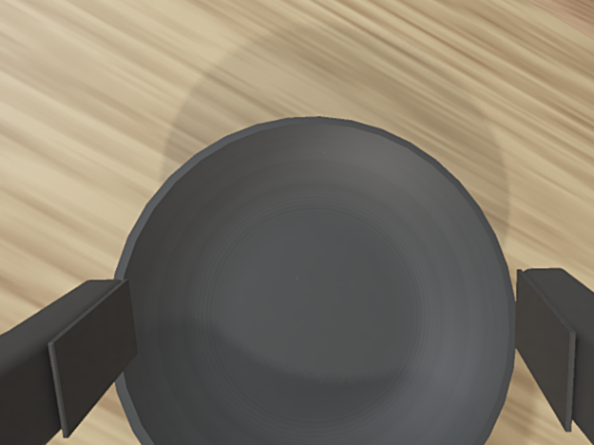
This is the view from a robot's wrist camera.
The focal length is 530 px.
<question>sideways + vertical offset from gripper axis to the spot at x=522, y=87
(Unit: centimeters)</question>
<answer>Right 8.6 cm, then up 4.7 cm</answer>
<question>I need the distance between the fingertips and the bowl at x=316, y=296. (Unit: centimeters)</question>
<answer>Around 8.6 cm</answer>
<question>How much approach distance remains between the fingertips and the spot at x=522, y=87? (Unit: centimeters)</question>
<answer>Around 15.3 cm</answer>
